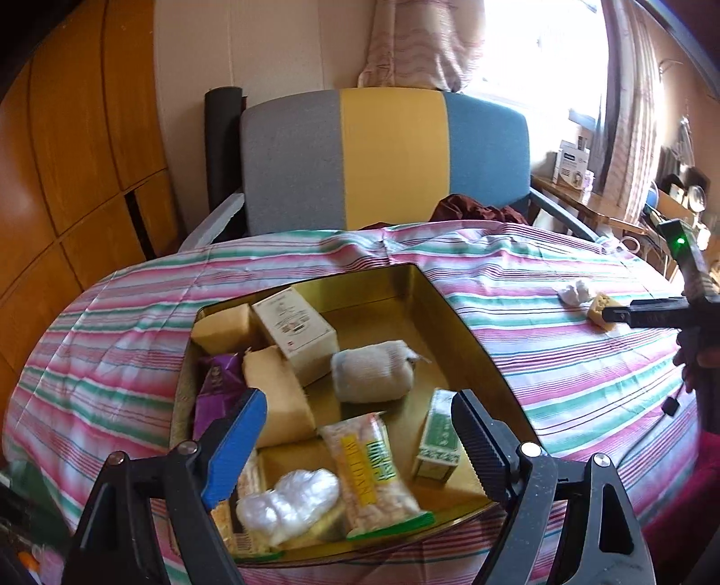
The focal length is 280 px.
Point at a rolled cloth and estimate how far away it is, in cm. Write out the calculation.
Pixel: (371, 376)
Edge pixels: (332, 382), (413, 366)
Size in pixels = √((413 - 332)² + (382 - 366)²) = 83 px
Real size ≈ 7.1 cm
Depth = focal length · real size / size in pixels = 280 · 7.1 / 83 = 24.0 cm
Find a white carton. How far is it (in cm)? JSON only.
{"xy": [295, 329], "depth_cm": 25.7}
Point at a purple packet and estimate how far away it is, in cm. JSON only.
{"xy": [216, 387], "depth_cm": 23.3}
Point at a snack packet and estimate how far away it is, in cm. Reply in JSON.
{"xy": [374, 468], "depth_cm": 17.0}
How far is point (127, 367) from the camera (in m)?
0.286
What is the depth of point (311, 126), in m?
0.783
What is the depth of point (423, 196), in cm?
90.5
